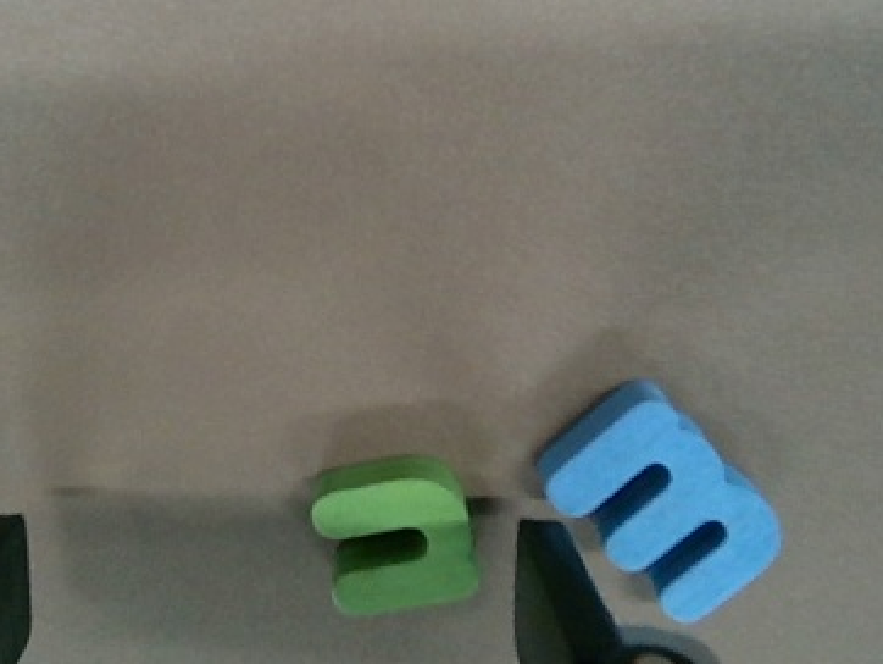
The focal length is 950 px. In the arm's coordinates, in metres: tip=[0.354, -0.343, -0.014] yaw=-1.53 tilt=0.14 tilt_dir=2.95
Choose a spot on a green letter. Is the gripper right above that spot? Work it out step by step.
Green letter: pixel (398, 530)
Where the gripper would land: (270, 583)
Gap right in the image ≈ 0.023 m
Gap up in the image ≈ 0.013 m
Image right, in the arm's axes = (cos(yaw), sin(yaw)) = (cos(-1.53), sin(-1.53)) = (0.041, -0.999)
Image up, in the arm's axes = (-sin(yaw), cos(yaw)) = (0.999, 0.041)
Move = gap right × image right + gap up × image up = 0.023 × (0.041, -0.999) + 0.013 × (0.999, 0.041) = (0.014, -0.022) m
Target = tip + move = (0.354, -0.343) + (0.014, -0.022) = (0.368, -0.365) m
Distance to move = √(0.014² + (-0.022)²) = 0.026 m
Lined up (within 0.02 m)? 0.026 ≥ 0.02, so no
